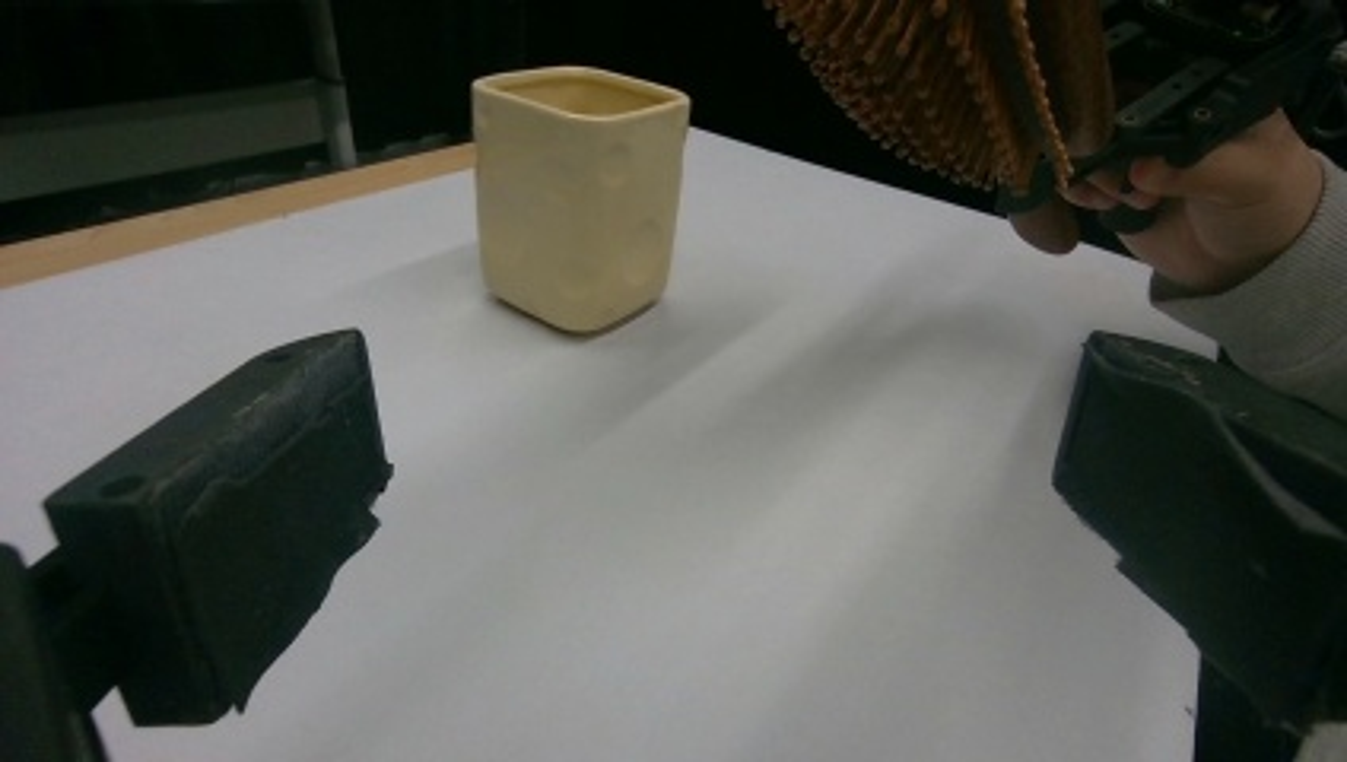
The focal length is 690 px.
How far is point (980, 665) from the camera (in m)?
0.218
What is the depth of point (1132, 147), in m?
0.243
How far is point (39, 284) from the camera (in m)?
0.335
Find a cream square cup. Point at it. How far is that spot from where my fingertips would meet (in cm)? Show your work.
Where the fingertips would meet: pixel (735, 393), depth: about 11.2 cm
Cream square cup: pixel (576, 128), depth: about 28.3 cm
Ahead = object depth - fingertip depth = 28.3 - 11.2 = 17.1 cm
Right of the fingertips: about -5.0 cm
Down from the fingertips: about -10.6 cm
Total distance = sqrt(ahead^2 + right^2 + down^2) = sqrt(17.1^2 + (-5.0)^2 + (-10.6)^2) = 20.7 cm
